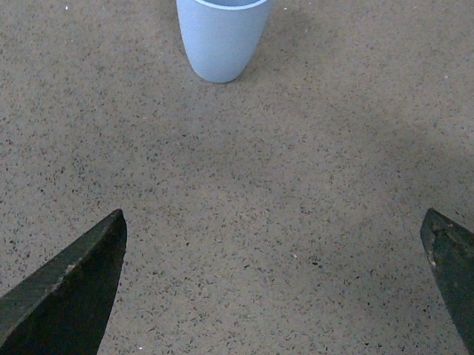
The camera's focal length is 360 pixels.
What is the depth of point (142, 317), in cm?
23.7
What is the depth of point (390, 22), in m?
0.406
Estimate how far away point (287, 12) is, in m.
0.387
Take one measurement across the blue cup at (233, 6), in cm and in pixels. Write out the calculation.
Physical size ≈ 6.9 cm
Edges: (178, 14), (272, 2)
Size in the image = √((272 − 178)² + (14 − 2)²) = 95 px
